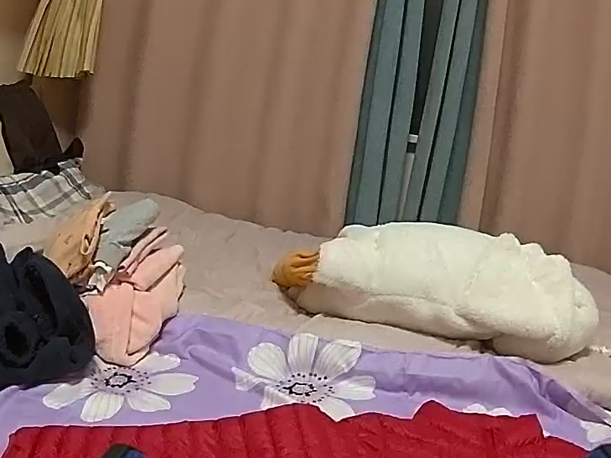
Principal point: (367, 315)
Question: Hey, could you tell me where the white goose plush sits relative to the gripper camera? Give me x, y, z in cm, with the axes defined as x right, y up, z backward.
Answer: (12.6, 2.0, -86.9)

